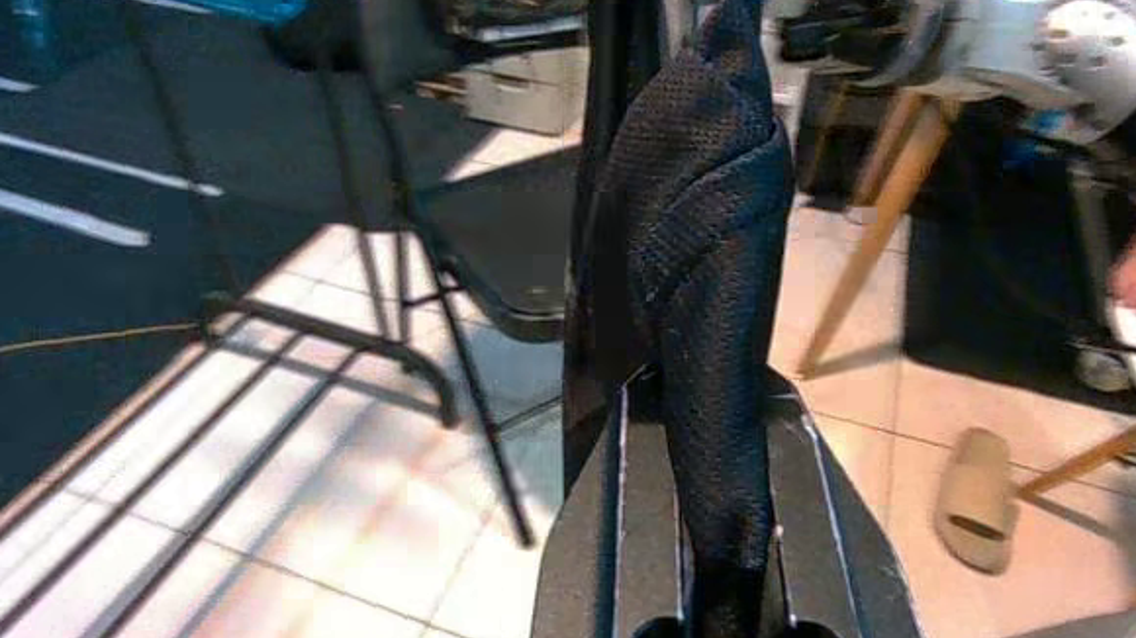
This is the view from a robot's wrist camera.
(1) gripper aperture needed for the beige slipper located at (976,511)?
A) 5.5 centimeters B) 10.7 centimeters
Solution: B
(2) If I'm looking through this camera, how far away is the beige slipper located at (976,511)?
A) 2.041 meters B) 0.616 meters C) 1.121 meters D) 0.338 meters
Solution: C
